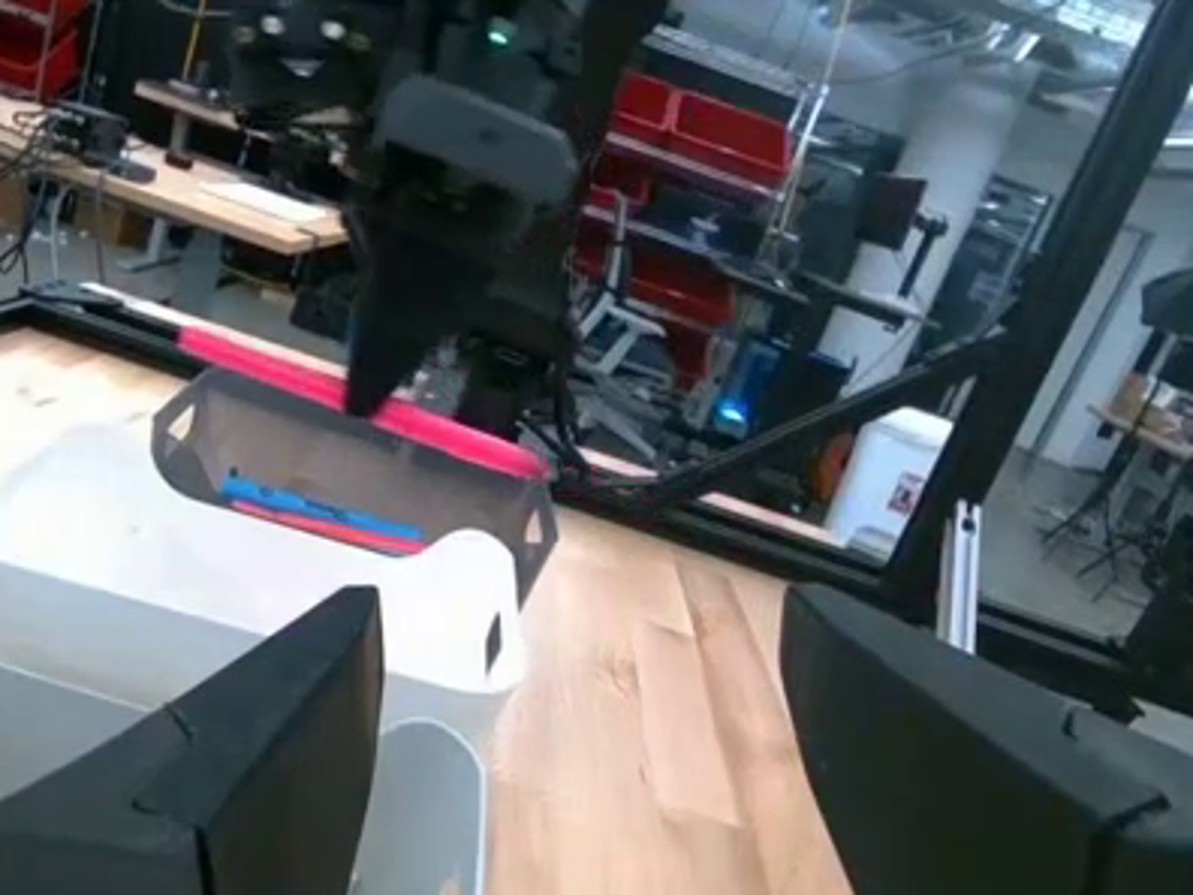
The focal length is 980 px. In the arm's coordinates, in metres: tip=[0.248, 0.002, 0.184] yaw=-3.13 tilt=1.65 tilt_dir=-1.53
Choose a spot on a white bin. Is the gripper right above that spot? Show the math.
White bin: at (103, 534)
Going straight down, the gripper lands: below the picture
Offset right in the picture ≈ -0.134 m
Offset up in the picture ≈ 0.274 m
Picture right, in the arm's axes = (cos(yaw), sin(yaw)) = (cos(-3.13), sin(-3.13)) = (-1.000, -0.012)
Picture up, in the arm's axes = (-sin(yaw), cos(yaw)) = (0.012, -1.000)
Move = offset right × picture right + offset up × picture up = -0.134 × (-1.000, -0.012) + 0.274 × (0.012, -1.000) = (0.137, -0.272) m
Target = tip + move = (0.248, 0.002) + (0.137, -0.272) = (0.385, -0.270) m
Distance to move = √(0.137² + (-0.272)²) = 0.305 m
Lined up (within 0.02 m)? 0.305 ≥ 0.02, so no
